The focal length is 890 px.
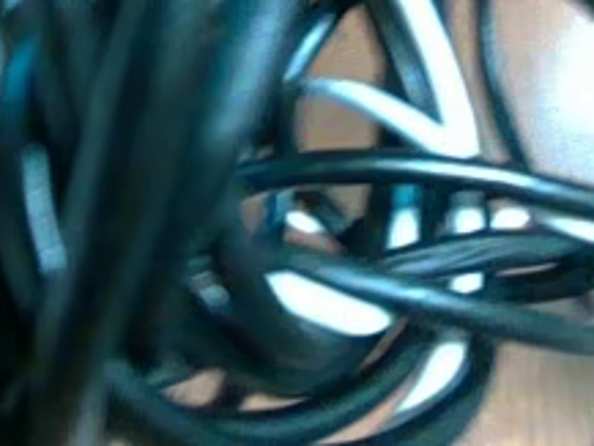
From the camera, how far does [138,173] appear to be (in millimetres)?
75

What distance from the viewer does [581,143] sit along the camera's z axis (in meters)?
0.572

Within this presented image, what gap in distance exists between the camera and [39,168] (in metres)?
0.087

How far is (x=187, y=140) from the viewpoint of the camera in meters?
0.075

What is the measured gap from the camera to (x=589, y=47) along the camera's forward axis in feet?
2.061

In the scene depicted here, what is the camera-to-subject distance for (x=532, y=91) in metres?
0.592

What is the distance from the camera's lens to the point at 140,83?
7.3cm

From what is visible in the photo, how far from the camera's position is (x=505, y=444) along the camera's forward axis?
0.443m
